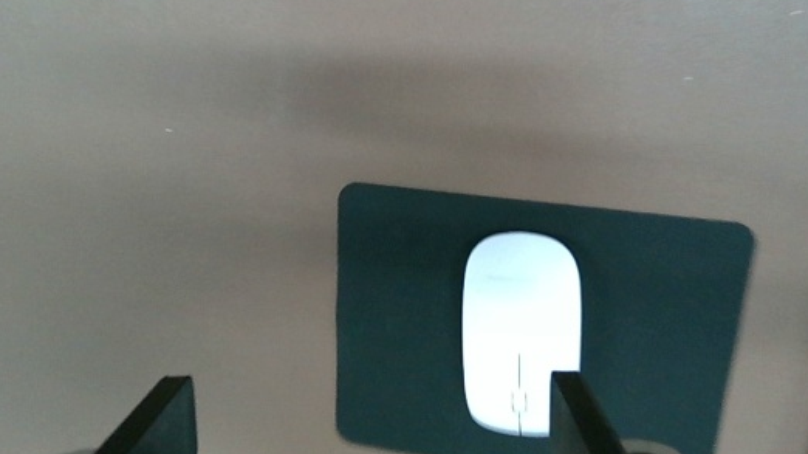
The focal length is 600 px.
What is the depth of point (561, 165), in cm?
29.1
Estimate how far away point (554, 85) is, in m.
0.283
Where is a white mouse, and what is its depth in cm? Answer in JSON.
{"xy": [520, 319], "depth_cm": 29.4}
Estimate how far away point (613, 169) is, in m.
0.286
